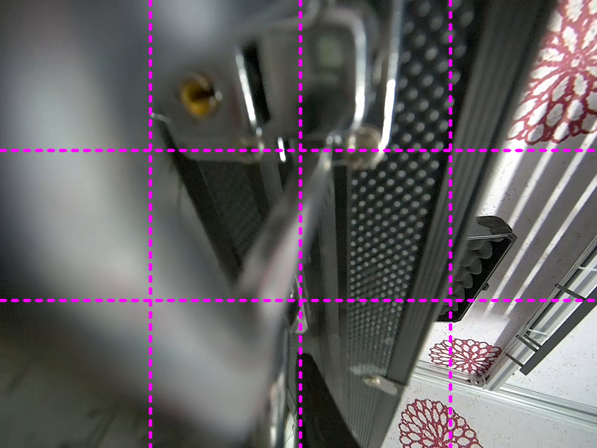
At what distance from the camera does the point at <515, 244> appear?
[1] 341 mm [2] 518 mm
2
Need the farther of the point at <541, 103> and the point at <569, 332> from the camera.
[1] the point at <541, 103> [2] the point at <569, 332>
2
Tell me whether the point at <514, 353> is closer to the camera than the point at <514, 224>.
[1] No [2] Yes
1
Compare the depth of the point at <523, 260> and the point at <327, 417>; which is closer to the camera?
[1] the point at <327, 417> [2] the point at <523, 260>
1
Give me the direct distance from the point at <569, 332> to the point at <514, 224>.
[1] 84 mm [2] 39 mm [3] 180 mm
3
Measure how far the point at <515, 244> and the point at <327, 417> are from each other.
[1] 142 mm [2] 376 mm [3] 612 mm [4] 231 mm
3
